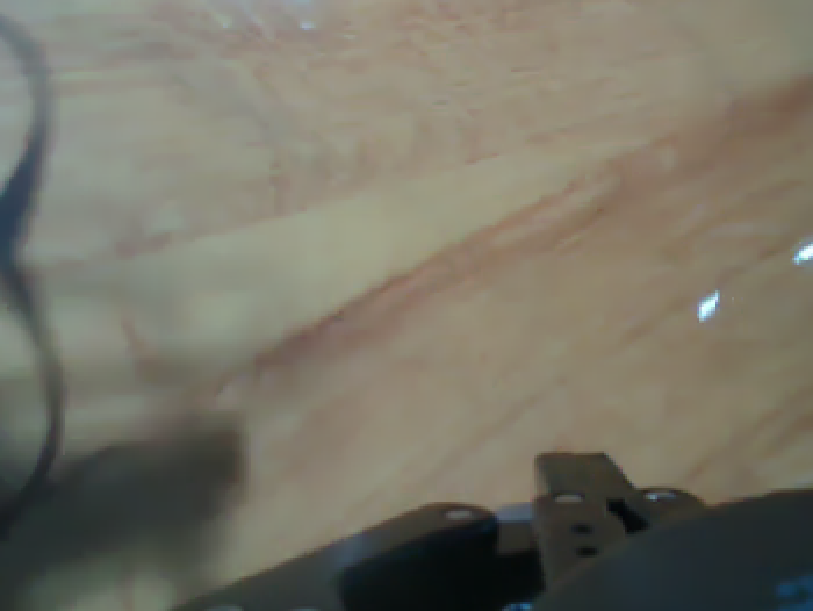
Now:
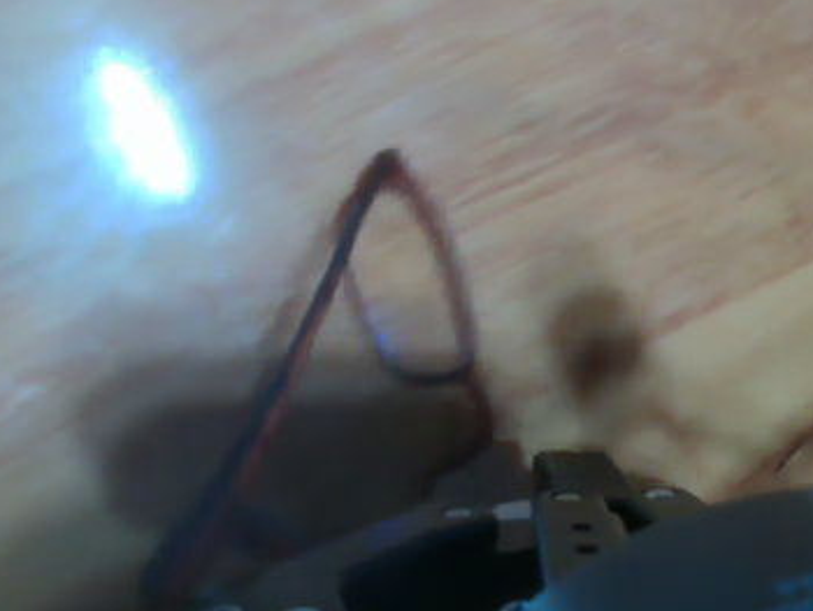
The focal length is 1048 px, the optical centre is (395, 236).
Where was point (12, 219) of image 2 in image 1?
out of view
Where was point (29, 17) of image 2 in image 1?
out of view
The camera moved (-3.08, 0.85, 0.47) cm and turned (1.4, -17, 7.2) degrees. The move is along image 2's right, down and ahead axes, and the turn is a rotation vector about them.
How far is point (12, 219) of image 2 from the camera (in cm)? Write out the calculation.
In image 1: out of view, so can't triangulate
Depth ≈ 23.9 cm
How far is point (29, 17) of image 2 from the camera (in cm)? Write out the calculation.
In image 1: out of view, so can't triangulate
Depth ≈ 24.1 cm
